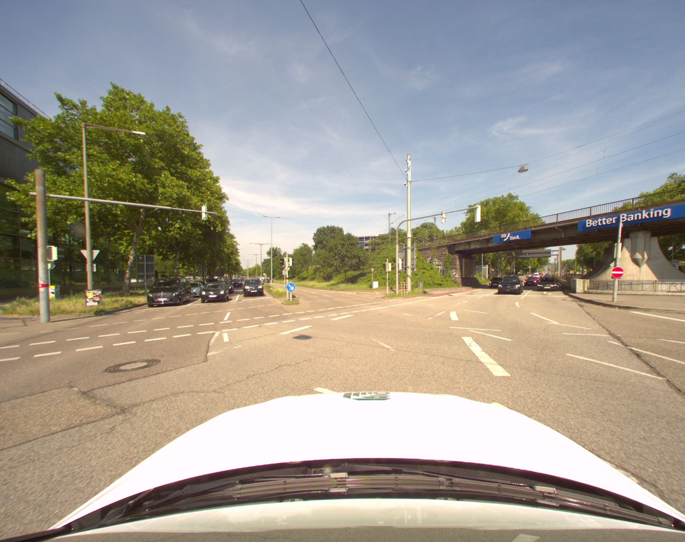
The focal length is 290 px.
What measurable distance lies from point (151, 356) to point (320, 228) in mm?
73133

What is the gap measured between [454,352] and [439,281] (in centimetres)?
3434

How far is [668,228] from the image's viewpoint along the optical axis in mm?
21719

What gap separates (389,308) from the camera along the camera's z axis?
1465cm

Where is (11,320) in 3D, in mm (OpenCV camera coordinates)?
(-14452, 2164, 13681)

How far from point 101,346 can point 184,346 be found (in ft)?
7.72

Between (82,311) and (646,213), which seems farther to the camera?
(646,213)

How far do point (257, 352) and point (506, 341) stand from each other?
5783 mm

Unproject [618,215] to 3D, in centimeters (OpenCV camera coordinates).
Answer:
(2177, -432, 2135)

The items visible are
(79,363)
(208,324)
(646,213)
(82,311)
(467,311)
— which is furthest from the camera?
(646,213)

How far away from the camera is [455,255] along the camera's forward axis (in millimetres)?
40371

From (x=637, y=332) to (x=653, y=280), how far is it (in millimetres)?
16360

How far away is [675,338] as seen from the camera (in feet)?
20.7

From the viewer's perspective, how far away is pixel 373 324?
976 centimetres

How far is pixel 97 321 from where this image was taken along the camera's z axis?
44.3 feet

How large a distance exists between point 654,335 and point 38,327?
20.2 meters

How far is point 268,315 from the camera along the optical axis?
13188mm

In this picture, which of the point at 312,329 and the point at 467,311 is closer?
the point at 312,329

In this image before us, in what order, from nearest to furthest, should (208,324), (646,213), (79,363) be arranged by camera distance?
(79,363) → (208,324) → (646,213)

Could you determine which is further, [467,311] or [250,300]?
[250,300]

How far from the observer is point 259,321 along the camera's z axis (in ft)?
37.9

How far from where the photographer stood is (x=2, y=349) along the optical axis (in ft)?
27.1

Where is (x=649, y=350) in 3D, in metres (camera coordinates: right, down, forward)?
(6.21, 1.58, 5.33)
